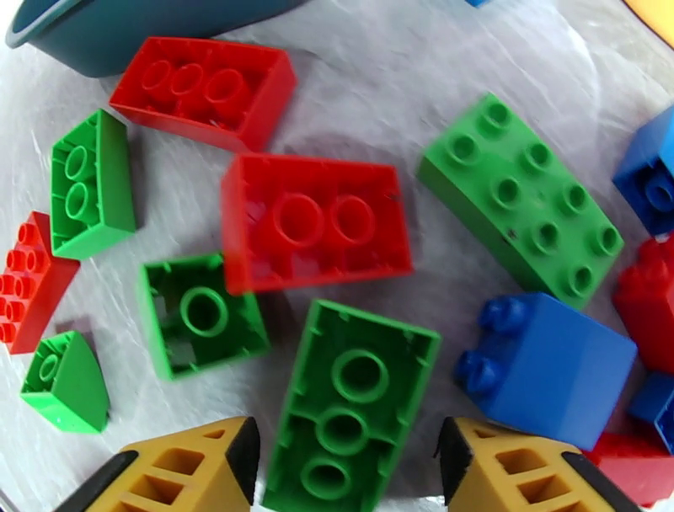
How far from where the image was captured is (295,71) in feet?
0.380

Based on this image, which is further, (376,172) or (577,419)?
(376,172)

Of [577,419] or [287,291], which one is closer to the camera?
[577,419]

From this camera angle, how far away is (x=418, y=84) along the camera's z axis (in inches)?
4.39

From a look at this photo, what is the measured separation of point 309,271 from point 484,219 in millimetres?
48

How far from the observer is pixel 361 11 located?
117mm

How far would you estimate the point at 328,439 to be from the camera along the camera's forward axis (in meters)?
0.084

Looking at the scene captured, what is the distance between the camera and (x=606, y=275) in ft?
0.328

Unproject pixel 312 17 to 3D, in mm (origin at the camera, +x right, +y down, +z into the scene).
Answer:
(-14, -98, 118)

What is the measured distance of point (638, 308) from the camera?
3.33 inches

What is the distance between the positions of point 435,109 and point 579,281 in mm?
72

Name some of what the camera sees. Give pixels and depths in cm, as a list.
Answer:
- blue cube (548,367): 7.0 cm
- upturned green square (201,316): 9.3 cm
- upturned green brick (354,397): 8.4 cm
- upturned red block (316,223): 8.7 cm

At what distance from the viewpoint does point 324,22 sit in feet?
0.385

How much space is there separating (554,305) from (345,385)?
55mm

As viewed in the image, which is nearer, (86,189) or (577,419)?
(577,419)

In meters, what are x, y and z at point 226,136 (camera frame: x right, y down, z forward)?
(-0.035, -0.036, 0.095)

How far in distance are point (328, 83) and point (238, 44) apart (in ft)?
0.116

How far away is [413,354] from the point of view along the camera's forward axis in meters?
0.085
